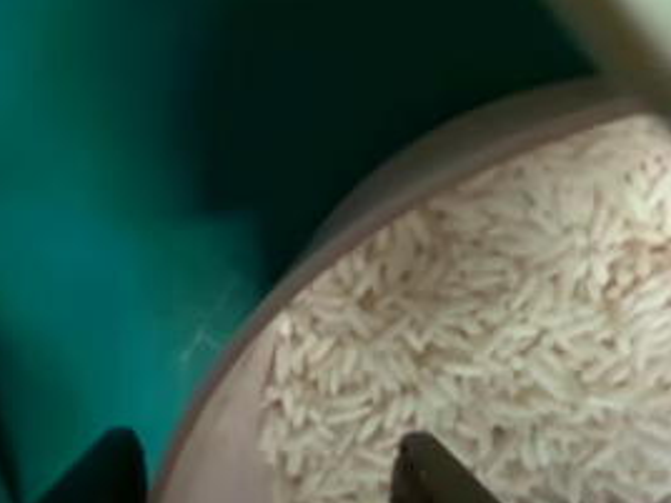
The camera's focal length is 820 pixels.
Input: Quick one: depth of the point at (486, 103) in cm? Return JSON.
Output: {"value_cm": 11.4}
Input: Distance of the point at (617, 216) from the lens in cm? Return JSON.
Output: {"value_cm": 11.2}
Input: How far is the point at (634, 426) from where the picture was taken in cm? Return JSON.
Output: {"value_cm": 12.3}
Input: The point at (261, 198) is how far from the camera in cm? Return JSON.
Output: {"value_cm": 12.1}
Input: Determine the distance from the point at (652, 424) to the point at (471, 96). (Unit: cm) Return JSON.
Output: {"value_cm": 5.4}
Input: What's the depth of the point at (264, 203) in this frame in cm? Return JSON.
Output: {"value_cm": 12.1}
